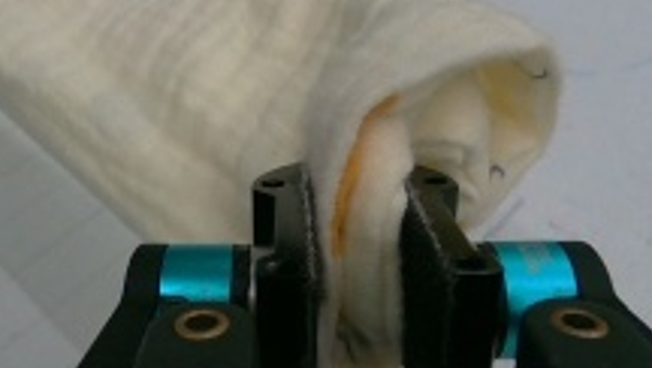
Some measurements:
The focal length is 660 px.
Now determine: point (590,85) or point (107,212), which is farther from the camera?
point (590,85)
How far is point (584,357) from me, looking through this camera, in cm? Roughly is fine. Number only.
6
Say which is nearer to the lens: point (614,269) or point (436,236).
point (436,236)
